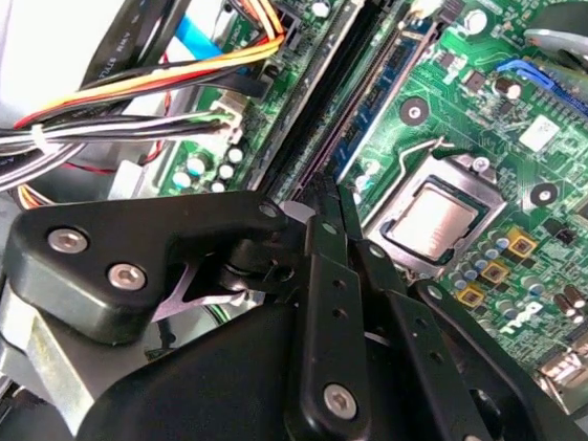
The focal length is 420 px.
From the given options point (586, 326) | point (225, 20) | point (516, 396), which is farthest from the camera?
point (586, 326)

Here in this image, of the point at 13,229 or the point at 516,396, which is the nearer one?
the point at 13,229

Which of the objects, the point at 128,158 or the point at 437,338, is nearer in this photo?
the point at 437,338

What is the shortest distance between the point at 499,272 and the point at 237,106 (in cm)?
14.8

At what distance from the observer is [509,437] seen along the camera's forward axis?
0.290 feet

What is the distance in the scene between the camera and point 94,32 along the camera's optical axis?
179 millimetres

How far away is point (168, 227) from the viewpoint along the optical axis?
91 millimetres

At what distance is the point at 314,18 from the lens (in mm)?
155

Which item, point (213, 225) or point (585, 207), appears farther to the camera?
point (585, 207)

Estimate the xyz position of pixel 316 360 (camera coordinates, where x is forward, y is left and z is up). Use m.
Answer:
(0.070, -0.004, -0.024)

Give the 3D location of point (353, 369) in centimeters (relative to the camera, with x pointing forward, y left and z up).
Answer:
(7.3, -1.1, -2.6)

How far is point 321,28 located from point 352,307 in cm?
11.2

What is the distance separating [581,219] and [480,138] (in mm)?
68

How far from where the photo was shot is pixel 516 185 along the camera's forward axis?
0.616 ft

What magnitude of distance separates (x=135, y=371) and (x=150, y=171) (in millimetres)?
151

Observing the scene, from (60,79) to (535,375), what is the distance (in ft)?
0.987

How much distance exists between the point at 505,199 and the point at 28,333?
0.189 meters

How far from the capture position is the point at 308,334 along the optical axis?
77 mm

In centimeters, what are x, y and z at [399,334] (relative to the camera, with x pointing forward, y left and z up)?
(9.1, -2.3, -2.5)

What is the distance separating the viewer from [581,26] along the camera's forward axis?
10.7cm

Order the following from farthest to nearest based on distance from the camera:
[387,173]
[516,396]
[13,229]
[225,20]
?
[387,173] > [225,20] > [516,396] > [13,229]

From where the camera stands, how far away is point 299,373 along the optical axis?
0.069 meters

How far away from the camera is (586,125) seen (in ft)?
0.566
